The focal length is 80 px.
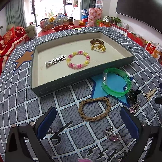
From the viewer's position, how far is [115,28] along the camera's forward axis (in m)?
1.62

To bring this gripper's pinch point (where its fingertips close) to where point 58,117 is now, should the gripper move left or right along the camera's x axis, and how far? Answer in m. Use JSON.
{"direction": "left", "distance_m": 0.055}

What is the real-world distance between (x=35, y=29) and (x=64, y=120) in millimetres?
2675

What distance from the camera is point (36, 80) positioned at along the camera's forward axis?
166 mm

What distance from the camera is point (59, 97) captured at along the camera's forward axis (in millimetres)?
152

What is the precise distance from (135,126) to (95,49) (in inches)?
10.02

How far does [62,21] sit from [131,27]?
1.76m

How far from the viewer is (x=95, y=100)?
14.5cm

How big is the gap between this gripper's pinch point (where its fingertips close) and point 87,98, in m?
0.02

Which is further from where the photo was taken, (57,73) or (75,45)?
(75,45)

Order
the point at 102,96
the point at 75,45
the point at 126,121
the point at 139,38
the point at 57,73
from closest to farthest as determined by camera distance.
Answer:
the point at 126,121
the point at 102,96
the point at 57,73
the point at 75,45
the point at 139,38

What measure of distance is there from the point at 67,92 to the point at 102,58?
14.4 cm

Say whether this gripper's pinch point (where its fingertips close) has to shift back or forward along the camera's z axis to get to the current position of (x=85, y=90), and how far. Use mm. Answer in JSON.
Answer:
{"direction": "forward", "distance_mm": 31}

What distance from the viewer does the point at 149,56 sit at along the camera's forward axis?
0.26 m

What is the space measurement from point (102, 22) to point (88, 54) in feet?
7.82

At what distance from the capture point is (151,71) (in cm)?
19.5

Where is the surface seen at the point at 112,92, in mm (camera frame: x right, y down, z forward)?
(63, 22, 142)

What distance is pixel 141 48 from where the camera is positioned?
298mm

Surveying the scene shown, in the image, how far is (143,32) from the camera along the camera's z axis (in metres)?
1.10

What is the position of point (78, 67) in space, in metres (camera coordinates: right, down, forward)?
(-0.005, -0.033, 0.192)

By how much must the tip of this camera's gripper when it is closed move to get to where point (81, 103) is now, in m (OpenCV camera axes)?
(-0.011, -0.001, 0.010)

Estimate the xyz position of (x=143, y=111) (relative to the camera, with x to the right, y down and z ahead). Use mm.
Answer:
(141, 68, 120)

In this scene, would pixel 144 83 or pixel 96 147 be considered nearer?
pixel 96 147

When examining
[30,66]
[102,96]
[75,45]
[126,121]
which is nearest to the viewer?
[126,121]

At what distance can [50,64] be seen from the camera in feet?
0.69

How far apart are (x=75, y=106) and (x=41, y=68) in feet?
0.50

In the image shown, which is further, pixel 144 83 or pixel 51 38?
pixel 51 38
